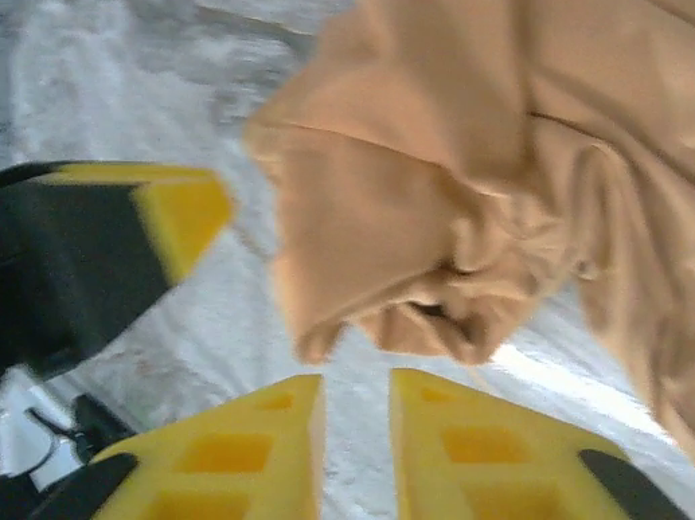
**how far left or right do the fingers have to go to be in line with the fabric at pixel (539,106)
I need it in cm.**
right: 7

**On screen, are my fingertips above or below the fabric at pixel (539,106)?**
below

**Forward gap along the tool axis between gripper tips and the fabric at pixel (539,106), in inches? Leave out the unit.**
4

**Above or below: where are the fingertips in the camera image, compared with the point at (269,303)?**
below

